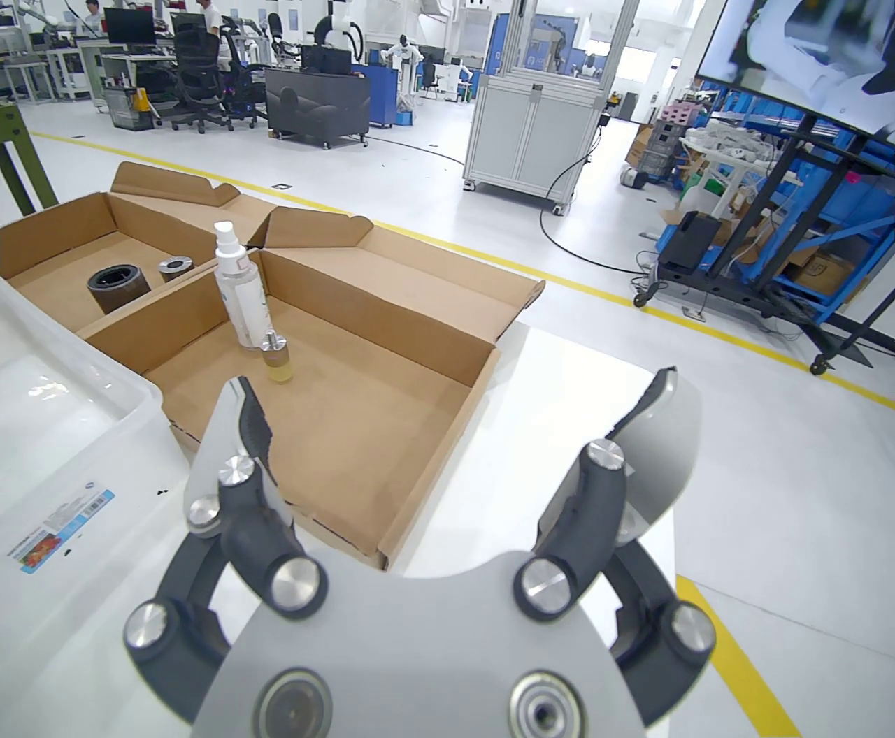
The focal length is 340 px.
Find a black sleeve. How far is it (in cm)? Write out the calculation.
Position in the image: (117, 286)
Edge pixels: (93, 297), (142, 272)
Size in pixels = √((142 − 93)² + (297 − 272)²) = 55 px
True size ≈ 5.2 cm
Distance = focal length × true size / size in pixels = 340 × 5.2 / 55 = 32.1 cm
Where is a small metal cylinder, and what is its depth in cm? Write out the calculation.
Position in the image: (175, 268)
Edge pixels: (161, 273), (191, 258)
Size in pixels = √((191 − 161)² + (273 − 258)²) = 34 px
True size ≈ 3.8 cm
Distance = focal length × true size / size in pixels = 340 × 3.8 / 34 = 38.0 cm
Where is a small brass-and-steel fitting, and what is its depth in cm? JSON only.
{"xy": [277, 360], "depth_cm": 33.7}
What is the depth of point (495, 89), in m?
2.468
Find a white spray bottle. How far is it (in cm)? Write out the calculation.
Position in the image: (239, 294)
Edge pixels: (220, 293), (261, 279)
Size in pixels = √((261 − 220)² + (293 − 279)²) = 43 px
True size ≈ 4.1 cm
Distance = focal length × true size / size in pixels = 340 × 4.1 / 43 = 32.4 cm
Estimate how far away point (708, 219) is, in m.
1.810
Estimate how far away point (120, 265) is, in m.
0.354
